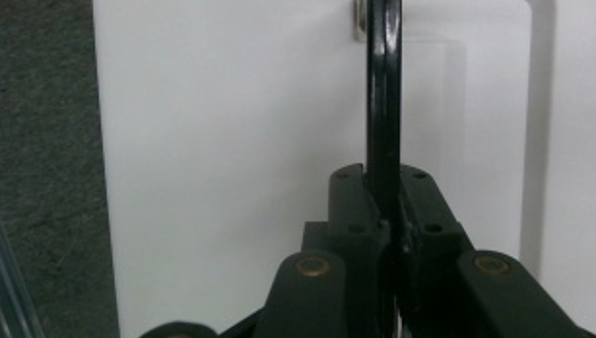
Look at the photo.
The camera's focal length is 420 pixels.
1. Can you tell how far pixel (x=369, y=253) is from the camera? Reply in plain English.
It's about 7.8 cm away.
2. Of the two, pixel (x=286, y=284) and pixel (x=278, y=35), which one is farther back? Reply in plain English.
That's pixel (x=278, y=35).
3. Tell me whether the black handle seen at (x=383, y=67) is closer to the camera than pixel (x=563, y=111).
yep
